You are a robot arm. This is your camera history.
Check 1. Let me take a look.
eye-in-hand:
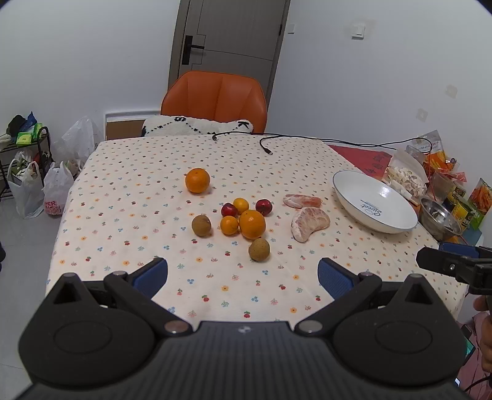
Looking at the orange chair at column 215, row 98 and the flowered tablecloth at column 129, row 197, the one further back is the orange chair.
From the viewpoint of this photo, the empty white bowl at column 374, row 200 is 468mm away.
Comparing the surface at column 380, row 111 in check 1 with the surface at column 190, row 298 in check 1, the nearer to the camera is the surface at column 190, row 298 in check 1.
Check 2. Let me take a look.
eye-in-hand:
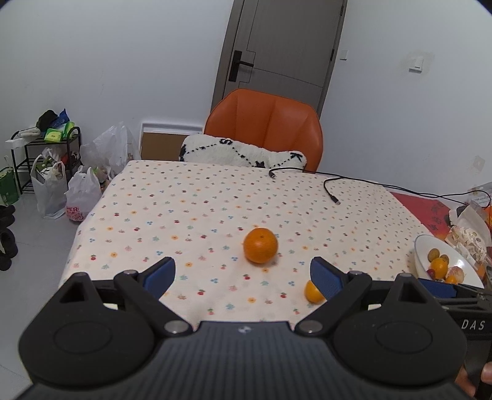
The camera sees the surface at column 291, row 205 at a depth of 414mm.
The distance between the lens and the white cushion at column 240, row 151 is 841mm.
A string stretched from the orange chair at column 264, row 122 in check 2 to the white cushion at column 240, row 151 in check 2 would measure 199mm.
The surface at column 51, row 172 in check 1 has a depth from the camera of 1061mm.
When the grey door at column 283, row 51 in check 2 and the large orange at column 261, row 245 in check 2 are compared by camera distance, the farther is the grey door.
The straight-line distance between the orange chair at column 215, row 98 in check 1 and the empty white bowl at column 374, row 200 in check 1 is 839mm.
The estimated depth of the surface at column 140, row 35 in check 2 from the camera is 1127mm.
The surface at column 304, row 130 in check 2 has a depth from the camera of 874mm.
